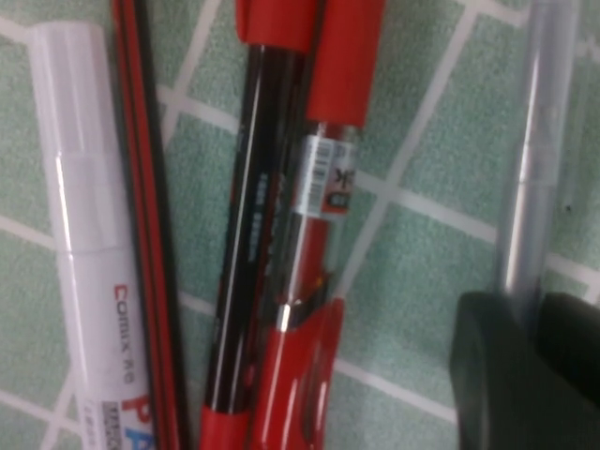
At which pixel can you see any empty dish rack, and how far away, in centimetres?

Not in view

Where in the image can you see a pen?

(537, 159)

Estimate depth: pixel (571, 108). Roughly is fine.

11 centimetres

